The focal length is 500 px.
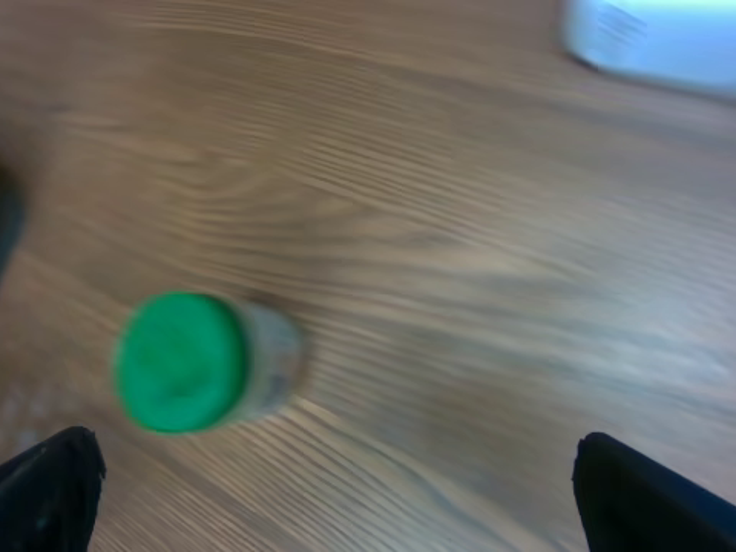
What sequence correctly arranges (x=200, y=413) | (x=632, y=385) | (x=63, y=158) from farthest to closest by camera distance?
(x=63, y=158) > (x=632, y=385) > (x=200, y=413)

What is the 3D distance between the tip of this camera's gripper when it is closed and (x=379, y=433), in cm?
18.8

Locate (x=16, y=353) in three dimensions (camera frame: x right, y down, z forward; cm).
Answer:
(-27.1, 6.0, 36.9)

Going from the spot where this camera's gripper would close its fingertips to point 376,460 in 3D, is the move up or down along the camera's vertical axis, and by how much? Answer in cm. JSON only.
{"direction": "down", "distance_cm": 6.7}

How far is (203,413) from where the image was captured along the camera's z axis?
0.711 feet

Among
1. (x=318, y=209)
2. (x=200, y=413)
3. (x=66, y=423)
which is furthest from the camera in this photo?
(x=66, y=423)

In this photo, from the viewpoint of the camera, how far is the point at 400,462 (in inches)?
10.61

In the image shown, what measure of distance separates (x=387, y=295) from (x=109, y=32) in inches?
12.79

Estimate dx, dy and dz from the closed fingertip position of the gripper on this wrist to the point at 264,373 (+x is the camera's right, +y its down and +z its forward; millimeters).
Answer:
(-46, 12, 142)

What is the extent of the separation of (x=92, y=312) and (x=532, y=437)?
0.30m

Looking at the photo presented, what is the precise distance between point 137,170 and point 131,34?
120 mm

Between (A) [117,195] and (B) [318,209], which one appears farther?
(A) [117,195]

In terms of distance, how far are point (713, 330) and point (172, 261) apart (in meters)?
0.31

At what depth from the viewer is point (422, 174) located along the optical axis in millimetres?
293

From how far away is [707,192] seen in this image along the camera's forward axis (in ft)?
0.81

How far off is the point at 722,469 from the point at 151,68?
43.4 cm

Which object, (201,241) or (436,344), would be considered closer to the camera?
(436,344)

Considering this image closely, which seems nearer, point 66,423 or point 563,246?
point 563,246

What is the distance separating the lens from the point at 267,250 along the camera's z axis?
316 millimetres

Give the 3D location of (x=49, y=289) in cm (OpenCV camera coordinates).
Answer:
(-24.3, 1.0, 36.8)

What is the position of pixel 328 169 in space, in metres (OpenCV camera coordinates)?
(-0.025, -0.067, 0.312)

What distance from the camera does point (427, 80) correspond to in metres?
0.30

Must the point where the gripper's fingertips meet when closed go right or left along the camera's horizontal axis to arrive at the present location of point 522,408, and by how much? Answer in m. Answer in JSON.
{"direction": "right", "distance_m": 0.082}

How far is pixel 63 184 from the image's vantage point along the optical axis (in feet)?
1.25

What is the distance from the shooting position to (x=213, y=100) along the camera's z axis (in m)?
0.35

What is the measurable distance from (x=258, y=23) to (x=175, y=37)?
0.07 m

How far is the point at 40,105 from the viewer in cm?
40.6
